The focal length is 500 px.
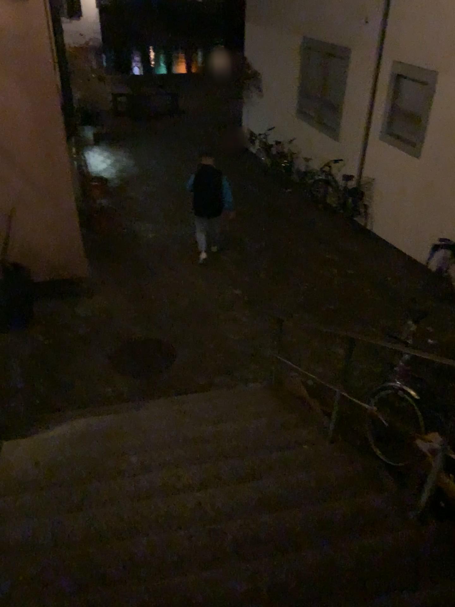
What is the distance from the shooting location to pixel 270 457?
3271mm

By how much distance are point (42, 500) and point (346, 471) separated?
68.4 inches

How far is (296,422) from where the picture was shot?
12.9ft

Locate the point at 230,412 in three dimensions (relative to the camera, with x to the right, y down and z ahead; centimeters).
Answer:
(3, 95, 414)

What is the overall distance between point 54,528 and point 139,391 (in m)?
2.25

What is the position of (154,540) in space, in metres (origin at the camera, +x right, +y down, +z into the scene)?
(-0.33, 1.12, 2.31)

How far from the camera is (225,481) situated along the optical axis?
295 cm

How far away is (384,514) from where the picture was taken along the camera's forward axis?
2.39m

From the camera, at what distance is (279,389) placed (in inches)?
185

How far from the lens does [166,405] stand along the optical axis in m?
4.45

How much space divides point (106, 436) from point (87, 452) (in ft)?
0.97

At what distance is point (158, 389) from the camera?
4.77 m

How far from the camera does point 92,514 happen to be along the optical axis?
2600mm

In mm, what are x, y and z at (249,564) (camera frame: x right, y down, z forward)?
(93, 1116, 2098)

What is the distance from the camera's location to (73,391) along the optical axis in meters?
4.74

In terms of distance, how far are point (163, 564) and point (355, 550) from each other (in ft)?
2.68
